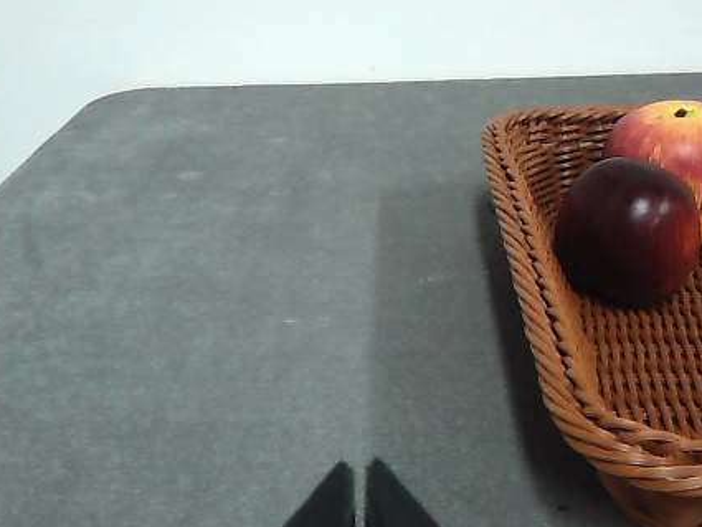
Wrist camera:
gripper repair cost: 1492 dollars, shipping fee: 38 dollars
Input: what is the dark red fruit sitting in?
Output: the dark red fruit is sitting in a brown woven basket.
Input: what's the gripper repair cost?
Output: the gripper repair cost is 1492 dollars.
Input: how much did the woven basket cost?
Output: can't tell from the photo
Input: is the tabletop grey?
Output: yes, the tabletop is grey.
Input: What is the depth value of the wicker basket at (613, 435)? (Unit: meters) Round it. Number only.
Output: 0.21
